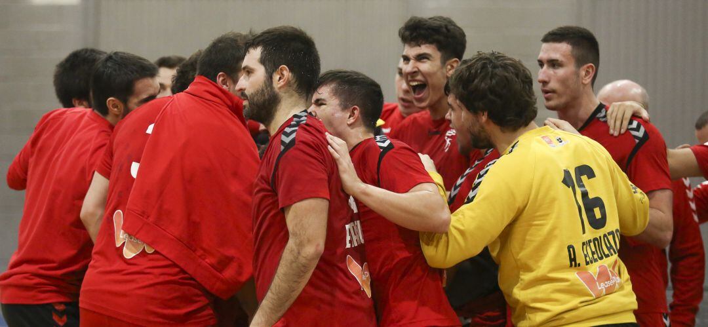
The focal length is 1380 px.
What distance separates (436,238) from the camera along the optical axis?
5508mm

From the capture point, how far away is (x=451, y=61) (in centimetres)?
881

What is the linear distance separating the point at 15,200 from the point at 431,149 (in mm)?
9052

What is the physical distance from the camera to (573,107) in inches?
301

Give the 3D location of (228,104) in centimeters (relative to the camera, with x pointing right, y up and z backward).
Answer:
(-59, 28, -643)

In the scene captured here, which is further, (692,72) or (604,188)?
(692,72)

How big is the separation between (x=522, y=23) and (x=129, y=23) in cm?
450

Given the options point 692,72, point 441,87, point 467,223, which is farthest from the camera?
point 692,72

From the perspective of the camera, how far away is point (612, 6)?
1432 centimetres

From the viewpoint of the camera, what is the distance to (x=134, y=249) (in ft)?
19.8

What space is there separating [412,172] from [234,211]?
97 centimetres

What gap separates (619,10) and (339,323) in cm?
980

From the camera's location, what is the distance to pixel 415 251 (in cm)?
570

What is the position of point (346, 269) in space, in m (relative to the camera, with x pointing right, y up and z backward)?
(-0.03, -0.41, -5.36)

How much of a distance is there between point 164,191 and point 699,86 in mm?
9420

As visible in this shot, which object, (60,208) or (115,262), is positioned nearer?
(115,262)

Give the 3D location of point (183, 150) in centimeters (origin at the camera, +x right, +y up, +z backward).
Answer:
(-74, 6, -600)

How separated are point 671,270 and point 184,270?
4.83 meters

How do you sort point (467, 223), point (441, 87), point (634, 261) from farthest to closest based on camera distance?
point (441, 87), point (634, 261), point (467, 223)

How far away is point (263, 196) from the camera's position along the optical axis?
210 inches

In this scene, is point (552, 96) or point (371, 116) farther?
point (552, 96)

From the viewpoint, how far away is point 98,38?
51.5 ft

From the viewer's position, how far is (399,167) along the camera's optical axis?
5.53m
